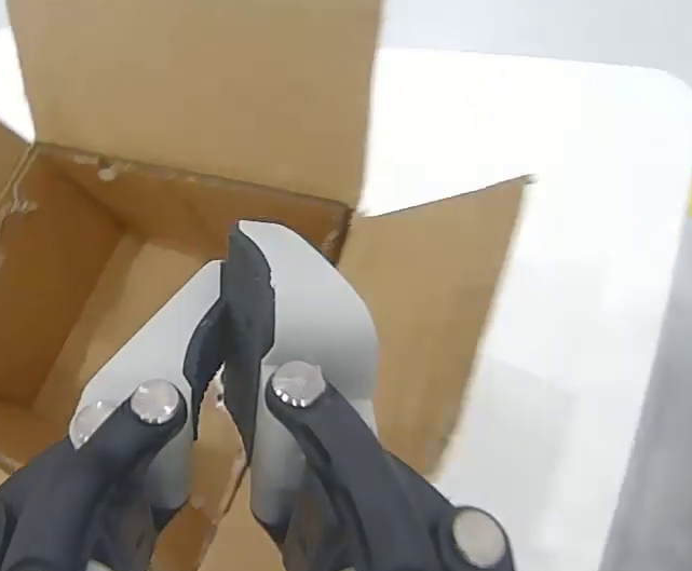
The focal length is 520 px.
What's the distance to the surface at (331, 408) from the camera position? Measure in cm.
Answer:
8.7 centimeters.
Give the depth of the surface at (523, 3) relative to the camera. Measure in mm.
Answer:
1292 millimeters.
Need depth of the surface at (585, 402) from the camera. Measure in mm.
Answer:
407 millimeters.
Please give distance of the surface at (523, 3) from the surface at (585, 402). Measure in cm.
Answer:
119.2 centimeters.
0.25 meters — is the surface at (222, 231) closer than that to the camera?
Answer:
No.
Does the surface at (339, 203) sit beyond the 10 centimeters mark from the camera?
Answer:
Yes.
